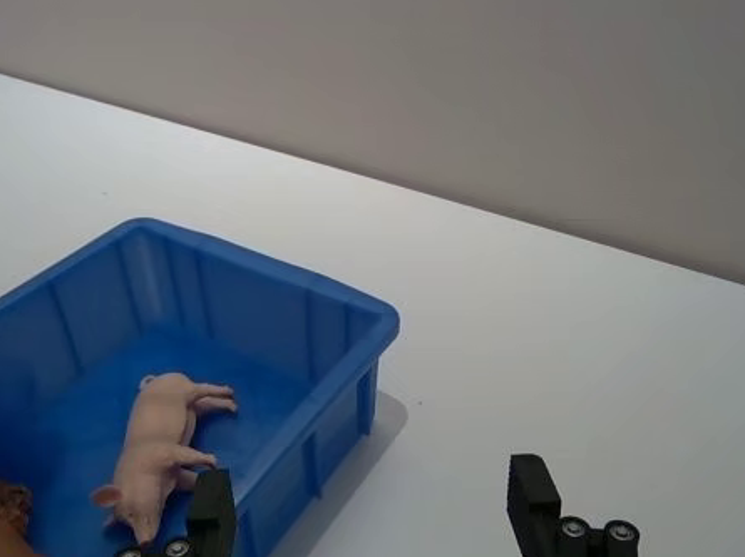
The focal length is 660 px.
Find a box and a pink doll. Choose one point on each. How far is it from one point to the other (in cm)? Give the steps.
Box: at (340, 321), depth ≈ 33.4 cm
Pink doll: at (163, 439), depth ≈ 31.3 cm
Gap across the image ≈ 10.1 cm
Depth gap = 33.4 - 31.3 = 2.1 cm
Straight-line distance = √(gap across the image² + depth gap²) = √(10.1² + 2.1²) = 10.3 cm
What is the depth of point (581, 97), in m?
0.454
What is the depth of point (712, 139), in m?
0.425
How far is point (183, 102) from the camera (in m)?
0.650
